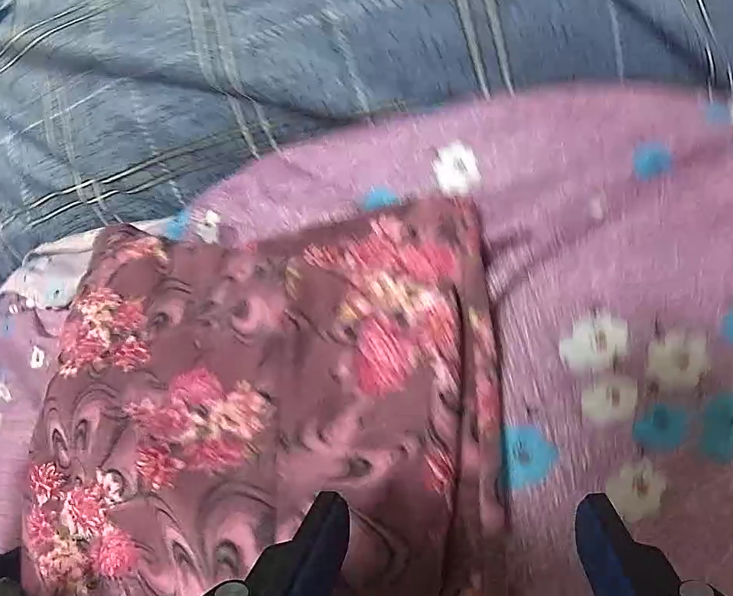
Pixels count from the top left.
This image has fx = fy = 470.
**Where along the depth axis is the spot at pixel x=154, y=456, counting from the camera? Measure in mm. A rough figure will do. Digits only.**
150

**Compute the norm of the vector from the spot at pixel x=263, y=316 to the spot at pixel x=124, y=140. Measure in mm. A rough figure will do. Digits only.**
217

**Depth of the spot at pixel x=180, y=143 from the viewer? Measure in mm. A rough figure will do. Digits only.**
298

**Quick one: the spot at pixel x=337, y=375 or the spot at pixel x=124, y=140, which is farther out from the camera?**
spot at pixel x=124, y=140

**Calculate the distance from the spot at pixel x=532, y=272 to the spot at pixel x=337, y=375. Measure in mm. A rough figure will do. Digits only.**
85

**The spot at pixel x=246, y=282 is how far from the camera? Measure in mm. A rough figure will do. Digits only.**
198

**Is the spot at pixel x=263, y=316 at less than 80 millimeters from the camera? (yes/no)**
no

